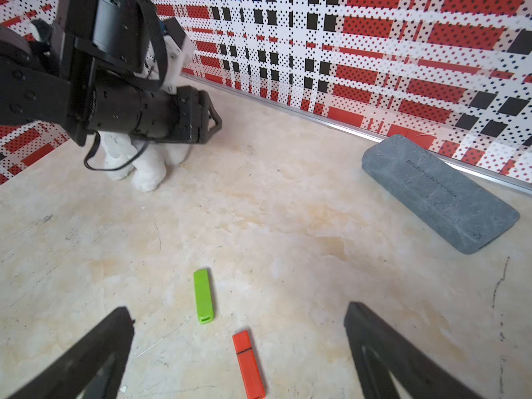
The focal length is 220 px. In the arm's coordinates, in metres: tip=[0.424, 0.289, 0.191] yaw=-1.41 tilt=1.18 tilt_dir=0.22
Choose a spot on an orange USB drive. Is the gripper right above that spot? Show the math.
Orange USB drive: at (251, 376)
Going straight down, the gripper lands at: (261, 371)
Error right in the image ≈ -0.010 m
Error up in the image ≈ -0.004 m
Image right, in the arm's axes = (cos(yaw), sin(yaw)) = (cos(-1.41), sin(-1.41)) = (0.160, -0.987)
Image up, in the arm's axes = (-sin(yaw), cos(yaw)) = (0.987, 0.160)
Move = error right × image right + error up × image up = -0.010 × (0.160, -0.987) + (-0.004) × (0.987, 0.160) = (-0.006, 0.009) m
Goal = tip + move = (0.424, 0.289) + (-0.006, 0.009) = (0.418, 0.298) m
Length of the move = √((-0.006)² + 0.009²) = 0.011 m
Lined up (within 0.02 m)? 0.011 < 0.02, so yes
